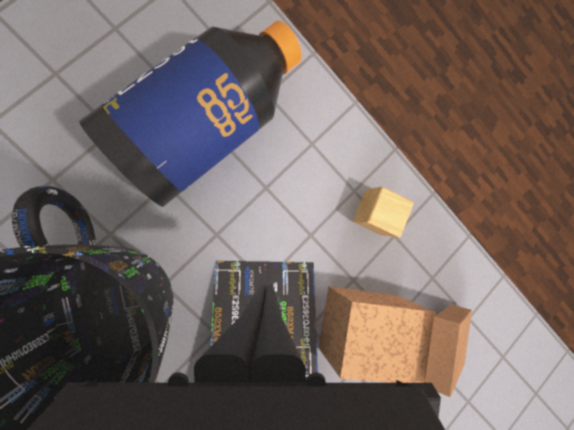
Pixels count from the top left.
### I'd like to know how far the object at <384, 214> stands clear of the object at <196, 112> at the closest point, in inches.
3.7 inches

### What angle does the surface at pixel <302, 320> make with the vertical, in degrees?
73°

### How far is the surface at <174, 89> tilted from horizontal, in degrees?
10°

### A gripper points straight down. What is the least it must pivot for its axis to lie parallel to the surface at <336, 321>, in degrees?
0°

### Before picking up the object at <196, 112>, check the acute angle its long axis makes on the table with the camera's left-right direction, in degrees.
41°

